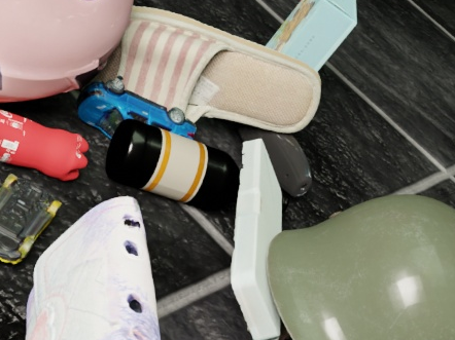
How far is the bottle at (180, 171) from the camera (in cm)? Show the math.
Opposite edges: (108, 146), (238, 187)
Real size ≈ 13.0 cm
Apparent size = √((238 − 108)² + (187 − 146)²) = 136 px
Focal length ≈ 940 px
Distance = focal length × real size ÷ apparent size = 940 × 13.0 ÷ 136 = 89.9 cm
